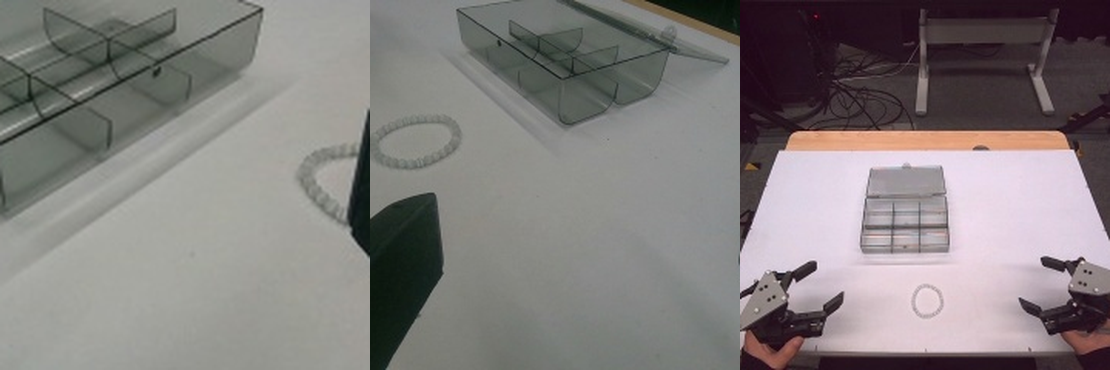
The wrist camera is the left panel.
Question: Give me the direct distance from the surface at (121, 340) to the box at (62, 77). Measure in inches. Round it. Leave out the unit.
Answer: 6

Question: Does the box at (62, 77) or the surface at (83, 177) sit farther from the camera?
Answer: box at (62, 77)

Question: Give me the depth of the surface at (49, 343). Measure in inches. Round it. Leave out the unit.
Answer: 8

